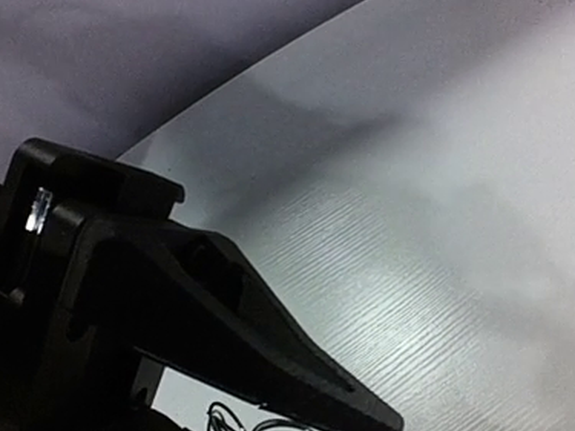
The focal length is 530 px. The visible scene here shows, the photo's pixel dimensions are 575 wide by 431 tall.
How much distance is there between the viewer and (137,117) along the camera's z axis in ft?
2.323

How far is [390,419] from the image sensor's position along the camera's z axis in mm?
111

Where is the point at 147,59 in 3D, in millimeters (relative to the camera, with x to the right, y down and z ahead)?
(-187, -210, 667)

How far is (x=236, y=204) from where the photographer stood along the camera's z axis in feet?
1.748

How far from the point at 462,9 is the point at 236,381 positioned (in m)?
0.638

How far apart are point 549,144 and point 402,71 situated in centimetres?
19.8

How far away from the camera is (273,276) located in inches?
18.21

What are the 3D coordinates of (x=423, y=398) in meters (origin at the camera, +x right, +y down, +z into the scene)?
(0.097, 0.130, 0.351)

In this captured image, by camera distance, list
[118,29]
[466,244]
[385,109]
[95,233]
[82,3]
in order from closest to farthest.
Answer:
[95,233]
[466,244]
[385,109]
[82,3]
[118,29]

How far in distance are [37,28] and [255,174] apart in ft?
1.091

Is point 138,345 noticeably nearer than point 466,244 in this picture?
Yes

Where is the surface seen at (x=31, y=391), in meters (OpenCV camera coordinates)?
(-0.058, 0.038, 0.103)

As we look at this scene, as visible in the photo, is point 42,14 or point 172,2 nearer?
point 42,14

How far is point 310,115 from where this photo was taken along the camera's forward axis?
1.900ft

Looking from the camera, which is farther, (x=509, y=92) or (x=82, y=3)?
(x=82, y=3)

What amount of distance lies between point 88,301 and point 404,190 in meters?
0.400

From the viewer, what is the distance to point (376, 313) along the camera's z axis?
0.406m

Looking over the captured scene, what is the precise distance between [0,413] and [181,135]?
0.560m

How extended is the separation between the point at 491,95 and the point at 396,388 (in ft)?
1.045

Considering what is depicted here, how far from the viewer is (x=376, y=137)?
0.524 m

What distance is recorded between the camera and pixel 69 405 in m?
0.114

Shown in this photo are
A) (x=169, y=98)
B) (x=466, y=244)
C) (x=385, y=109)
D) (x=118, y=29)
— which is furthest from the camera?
(x=169, y=98)

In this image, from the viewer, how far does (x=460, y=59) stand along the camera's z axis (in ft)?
1.832
